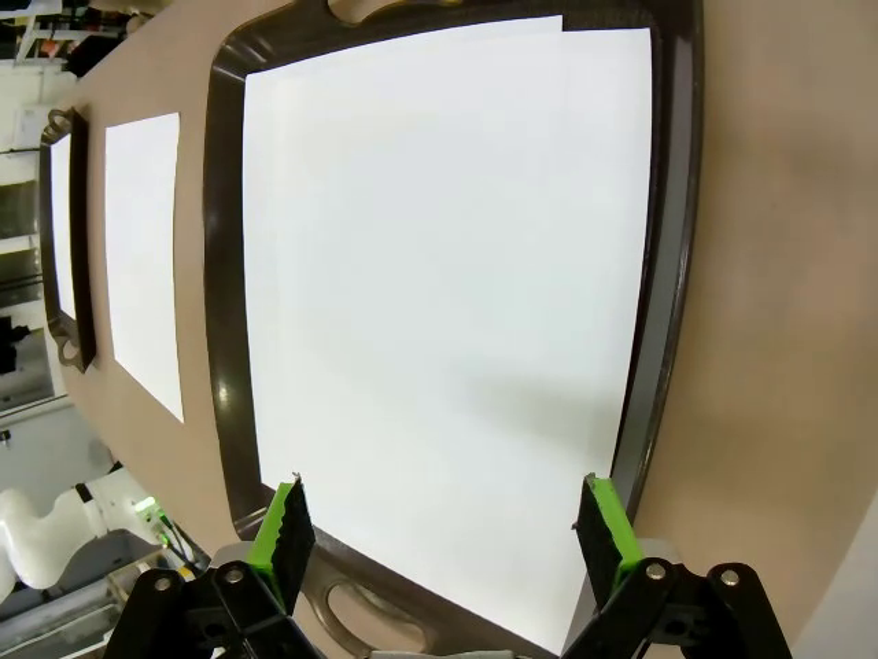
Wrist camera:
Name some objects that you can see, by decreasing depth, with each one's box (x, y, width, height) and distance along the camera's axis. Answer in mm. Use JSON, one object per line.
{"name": "dark brown tray", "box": [38, 108, 58, 264], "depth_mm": 663}
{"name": "white paper sheet", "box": [51, 136, 24, 184], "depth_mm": 593}
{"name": "white paper sheet", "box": [106, 114, 78, 307], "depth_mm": 407}
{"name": "dark brown tray", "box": [203, 0, 499, 658], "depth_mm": 231}
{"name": "white paper sheet", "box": [243, 16, 409, 636], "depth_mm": 216}

